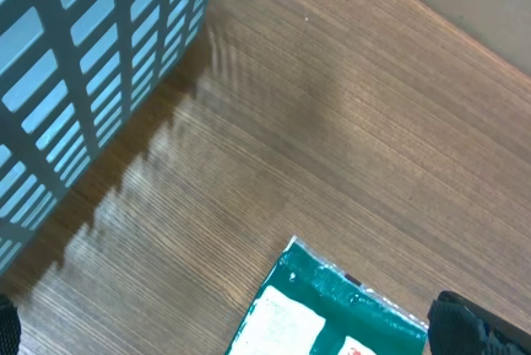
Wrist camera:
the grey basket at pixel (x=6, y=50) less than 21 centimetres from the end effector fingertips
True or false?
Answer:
true
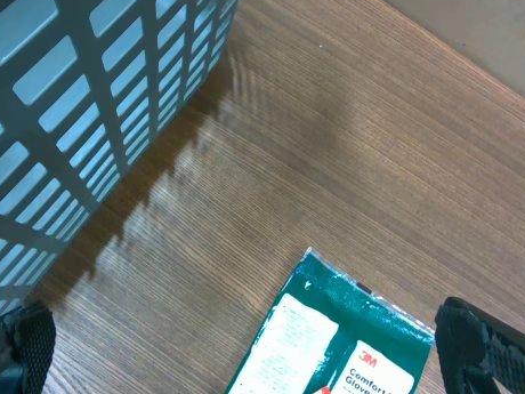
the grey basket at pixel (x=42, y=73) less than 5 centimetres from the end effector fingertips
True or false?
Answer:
false
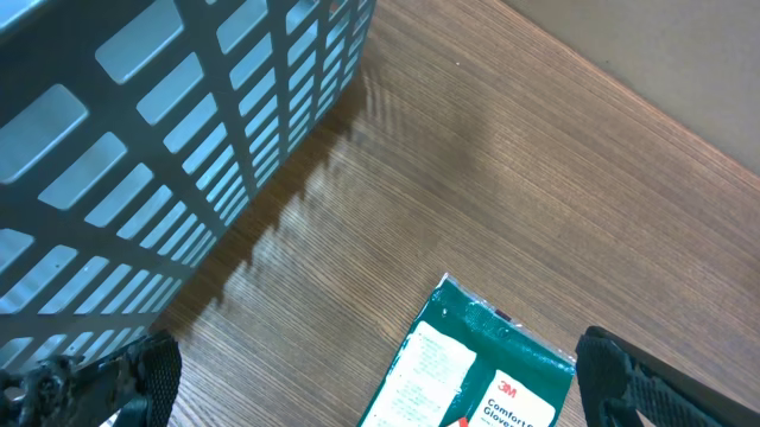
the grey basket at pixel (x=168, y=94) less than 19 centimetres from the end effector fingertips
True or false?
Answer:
true
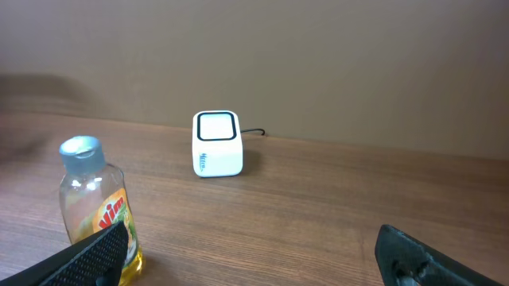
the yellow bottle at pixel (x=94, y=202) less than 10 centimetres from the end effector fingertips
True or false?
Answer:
false
